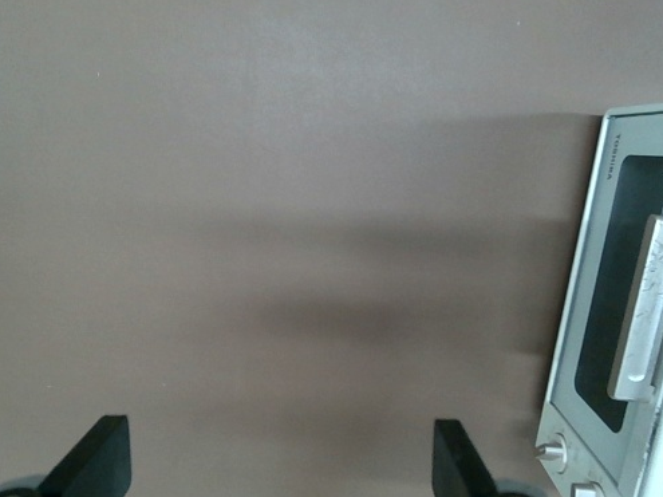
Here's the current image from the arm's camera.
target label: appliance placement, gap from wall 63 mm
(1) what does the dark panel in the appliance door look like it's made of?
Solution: It looks like dark tinted glass or plastic.
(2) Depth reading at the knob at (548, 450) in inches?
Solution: 20 in
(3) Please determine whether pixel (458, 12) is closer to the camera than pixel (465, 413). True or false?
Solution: true
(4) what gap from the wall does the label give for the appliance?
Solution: 63 mm
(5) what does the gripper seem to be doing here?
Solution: It isn't clear, but the open gripper is near a closed appliance and may be about to work with it.
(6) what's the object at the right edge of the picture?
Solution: a Toshiba microwave or toaster oven
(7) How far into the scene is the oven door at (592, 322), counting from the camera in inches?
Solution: 19 in
